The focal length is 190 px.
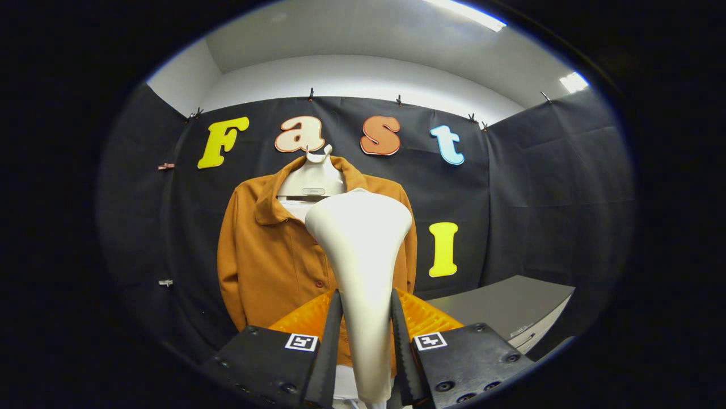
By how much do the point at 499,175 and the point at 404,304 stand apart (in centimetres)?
119.2

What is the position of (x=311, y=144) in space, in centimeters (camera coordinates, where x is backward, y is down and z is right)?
(-74.9, -34.5, -25.0)

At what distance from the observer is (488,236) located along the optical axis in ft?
3.087

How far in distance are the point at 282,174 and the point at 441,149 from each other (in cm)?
86.2

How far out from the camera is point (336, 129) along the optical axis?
2.623 feet

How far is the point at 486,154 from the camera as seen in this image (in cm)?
98.0

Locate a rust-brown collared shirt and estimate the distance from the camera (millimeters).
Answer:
(266, 255), 307 millimeters

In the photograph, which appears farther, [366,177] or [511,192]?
[511,192]

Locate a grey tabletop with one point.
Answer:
[510,309]

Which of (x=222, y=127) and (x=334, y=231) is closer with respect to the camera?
(x=334, y=231)

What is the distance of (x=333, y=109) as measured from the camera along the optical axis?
2.658ft

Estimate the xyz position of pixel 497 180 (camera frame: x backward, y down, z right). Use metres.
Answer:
(-0.941, -0.226, 0.811)

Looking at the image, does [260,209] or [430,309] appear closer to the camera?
[430,309]

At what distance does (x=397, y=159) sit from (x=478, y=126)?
0.793 meters

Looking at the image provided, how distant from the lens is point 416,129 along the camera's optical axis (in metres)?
0.896

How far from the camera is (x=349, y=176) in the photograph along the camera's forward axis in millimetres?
353

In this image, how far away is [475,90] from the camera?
1.335 meters

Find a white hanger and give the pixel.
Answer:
(311, 179)

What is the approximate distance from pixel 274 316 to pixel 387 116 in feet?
3.470

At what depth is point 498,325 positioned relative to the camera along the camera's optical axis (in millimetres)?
258

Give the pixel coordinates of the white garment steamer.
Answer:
(363, 267)
